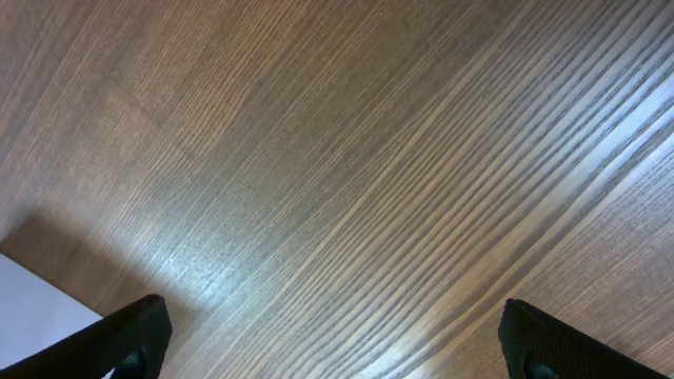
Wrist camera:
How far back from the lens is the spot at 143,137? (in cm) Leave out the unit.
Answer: 29
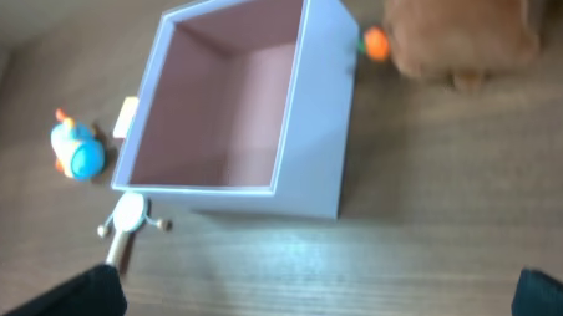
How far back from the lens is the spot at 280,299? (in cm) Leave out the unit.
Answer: 35
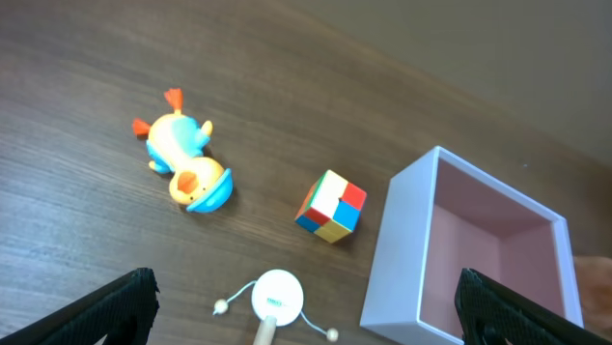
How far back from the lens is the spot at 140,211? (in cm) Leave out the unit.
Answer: 30
